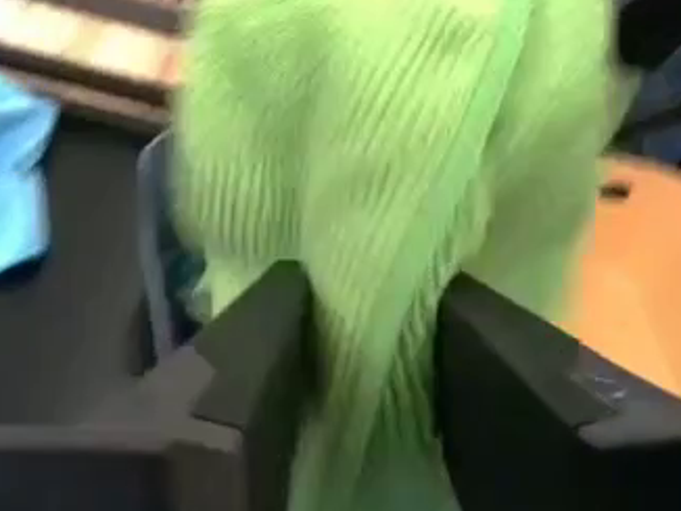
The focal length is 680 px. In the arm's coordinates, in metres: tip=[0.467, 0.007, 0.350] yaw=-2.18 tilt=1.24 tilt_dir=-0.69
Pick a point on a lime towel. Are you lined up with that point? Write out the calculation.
Lime towel: pixel (358, 288)
Where the gripper would land if lowered straight down: (363, 286)
Error right in the picture: about -0.006 m
Error up in the picture: about -0.013 m
Picture right, in the arm's axes = (cos(yaw), sin(yaw)) = (cos(-2.18), sin(-2.18)) = (-0.572, -0.820)
Picture up, in the arm's axes = (-sin(yaw), cos(yaw)) = (0.820, -0.572)
Move = error right * picture right + error up * picture up = -0.006 * (-0.572, -0.820) + (-0.013) * (0.820, -0.572) = (-0.007, 0.012) m
New position = tip + move = (0.467, 0.007) + (-0.007, 0.012) = (0.460, 0.019) m
Length of the move = sqrt((-0.007)^2 + 0.012^2) = 0.014 m
Lined up (within 0.02 m)? 0.014 < 0.02, so yes
